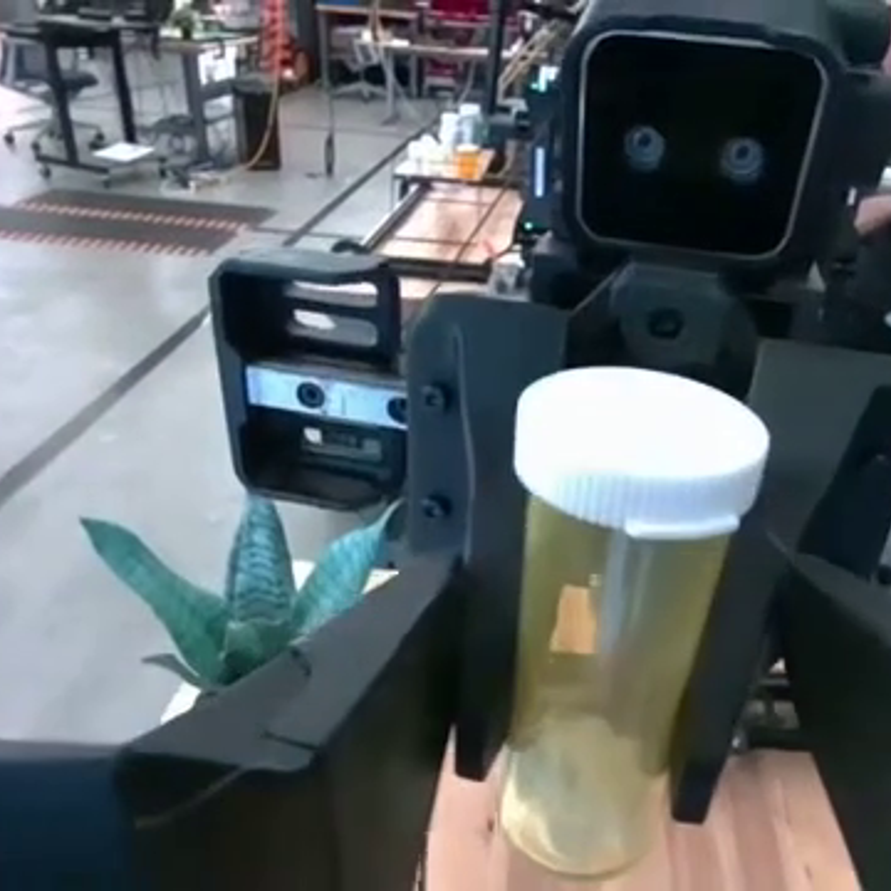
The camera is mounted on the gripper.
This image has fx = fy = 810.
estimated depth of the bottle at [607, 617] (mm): 86
